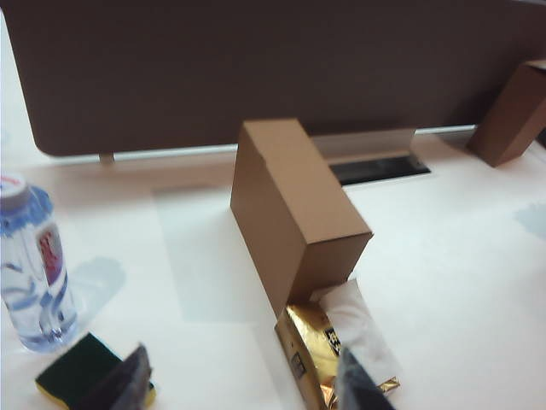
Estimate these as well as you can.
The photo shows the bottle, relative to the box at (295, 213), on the left.
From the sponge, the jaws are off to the right as seen in the photo.
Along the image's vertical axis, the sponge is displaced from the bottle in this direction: down.
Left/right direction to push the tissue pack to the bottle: left.
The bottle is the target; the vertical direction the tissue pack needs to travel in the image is up.
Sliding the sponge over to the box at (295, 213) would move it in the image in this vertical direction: up.
